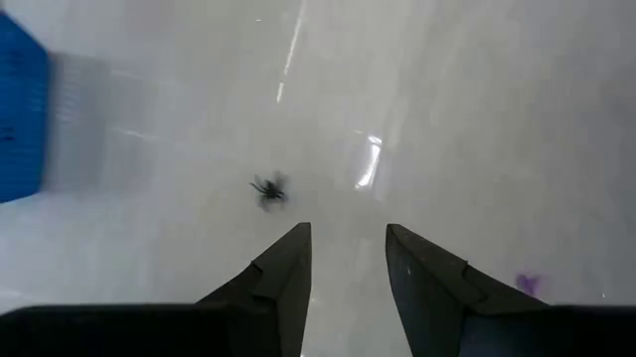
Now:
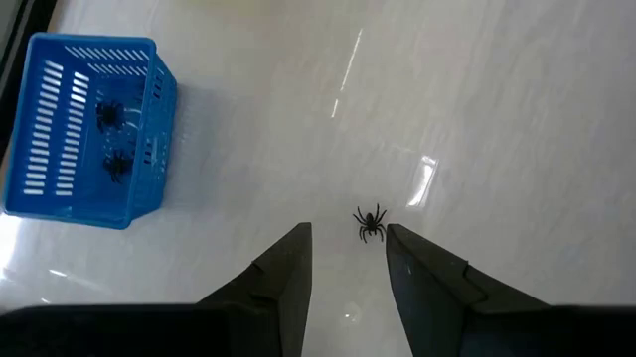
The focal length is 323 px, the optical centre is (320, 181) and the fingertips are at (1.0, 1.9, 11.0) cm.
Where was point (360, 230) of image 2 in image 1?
[260, 199]
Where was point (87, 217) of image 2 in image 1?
out of view
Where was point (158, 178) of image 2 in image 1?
[33, 158]
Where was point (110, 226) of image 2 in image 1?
out of view
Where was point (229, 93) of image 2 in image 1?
[115, 62]
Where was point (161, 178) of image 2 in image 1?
[37, 157]
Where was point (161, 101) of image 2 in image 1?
[28, 77]
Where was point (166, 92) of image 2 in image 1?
[34, 67]
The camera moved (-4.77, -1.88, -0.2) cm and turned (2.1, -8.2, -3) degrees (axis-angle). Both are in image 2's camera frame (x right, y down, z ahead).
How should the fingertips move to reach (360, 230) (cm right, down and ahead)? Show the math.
In image 1: (260, 199)
Lens distortion: small
With the camera's turn undone = (260, 199) rotated by (-2.1, 8.2, 3) degrees = (306, 209)
Parallax in x = 306 − 360 = -54 px
Pixels from centre = 306 − 320 = -14 px
Depth = (focal length × move right − pixels from centre × move ahead) ÷ parallax = (323 × (-4.77) − (-14) × (-0.2)) ÷ (-54) = (-1540.71 − 2.8) ÷ (-54) = -1543.51 ÷ (-54) = 28.6 cm
Right of the camera = (x − centre x) × depth ÷ focal length = (360 − 320) × 28.6 ÷ 323 = 3.5 cm
Down from the camera = (y − centre y) × depth ÷ focal length = (230 − 181) × 28.6 ÷ 323 = 4.3 cm
Offset = (right, down, depth) − fingertips = (3.5, 4.3, 28.6) − (1.0, 1.9, 11.0) = (2.5, 2.4, 17.6) cm
Between the fingers? no
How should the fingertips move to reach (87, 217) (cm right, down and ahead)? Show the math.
In image 1: out of view, so can't triangulate
Depth by eye ≈ 25.5 cm
Right of the camera ≈ -18.6 cm
Down from the camera ≈ 2.9 cm
Offset = (right, down, depth) − fingertips = (-18.6, 2.9, 25.5) − (1.0, 1.9, 11.0) = (-19.6, 1.0, 14.5) cm
Between the fingers? no
